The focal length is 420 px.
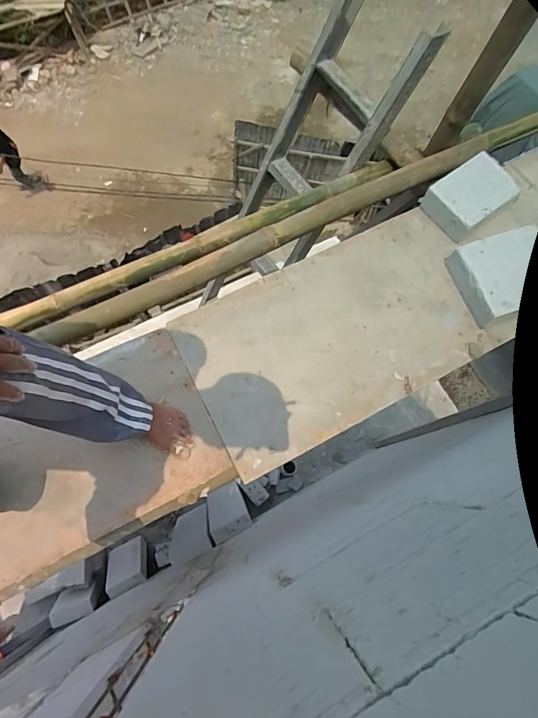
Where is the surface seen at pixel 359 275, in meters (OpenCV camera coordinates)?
(0.229, -0.210, 1.066)

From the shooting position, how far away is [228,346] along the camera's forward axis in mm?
1020

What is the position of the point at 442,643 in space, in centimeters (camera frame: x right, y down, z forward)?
(12.1, 19.8, 29.4)

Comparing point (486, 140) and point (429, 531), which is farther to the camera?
point (486, 140)

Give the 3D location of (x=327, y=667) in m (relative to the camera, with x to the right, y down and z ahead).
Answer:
(0.048, 0.253, 0.346)

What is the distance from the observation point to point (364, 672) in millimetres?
310

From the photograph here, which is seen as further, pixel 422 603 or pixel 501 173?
pixel 501 173

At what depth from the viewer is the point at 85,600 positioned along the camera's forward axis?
236.0 cm

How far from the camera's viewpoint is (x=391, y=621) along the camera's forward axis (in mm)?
365

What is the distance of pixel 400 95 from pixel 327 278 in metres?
0.527

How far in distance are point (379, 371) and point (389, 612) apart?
26.27 inches

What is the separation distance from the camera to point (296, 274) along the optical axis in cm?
106.9

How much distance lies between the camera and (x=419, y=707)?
25.0 centimetres

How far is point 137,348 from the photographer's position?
103.1 cm

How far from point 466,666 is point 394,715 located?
0.054m

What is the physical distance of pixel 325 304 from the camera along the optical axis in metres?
1.052

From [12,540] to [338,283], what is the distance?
92.6 cm

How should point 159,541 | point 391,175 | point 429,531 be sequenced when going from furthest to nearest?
1. point 159,541
2. point 391,175
3. point 429,531

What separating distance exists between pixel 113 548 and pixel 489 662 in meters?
2.706

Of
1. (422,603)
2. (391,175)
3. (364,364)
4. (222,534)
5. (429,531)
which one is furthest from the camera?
(222,534)

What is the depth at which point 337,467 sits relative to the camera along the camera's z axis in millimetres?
2859

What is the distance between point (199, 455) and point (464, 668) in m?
0.724
